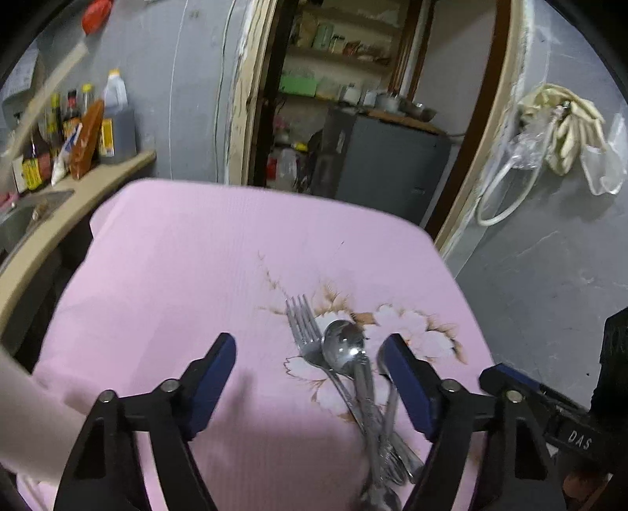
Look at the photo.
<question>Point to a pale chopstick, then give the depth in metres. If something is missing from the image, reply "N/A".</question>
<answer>N/A</answer>
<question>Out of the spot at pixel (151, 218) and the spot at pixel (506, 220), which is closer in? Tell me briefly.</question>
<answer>The spot at pixel (151, 218) is in front.</answer>
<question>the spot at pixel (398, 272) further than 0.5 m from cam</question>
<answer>no</answer>
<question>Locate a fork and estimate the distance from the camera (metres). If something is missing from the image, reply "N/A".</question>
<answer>(304, 330), 0.209 m</answer>
